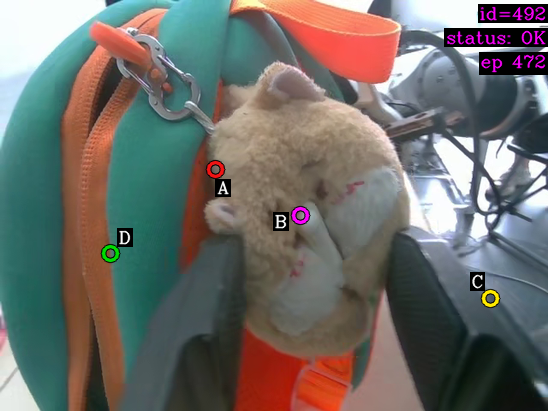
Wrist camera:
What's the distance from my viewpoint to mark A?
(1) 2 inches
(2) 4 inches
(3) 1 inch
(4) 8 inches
(2)

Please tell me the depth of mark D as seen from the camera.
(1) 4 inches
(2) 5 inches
(1)

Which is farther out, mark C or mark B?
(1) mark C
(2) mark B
(2)

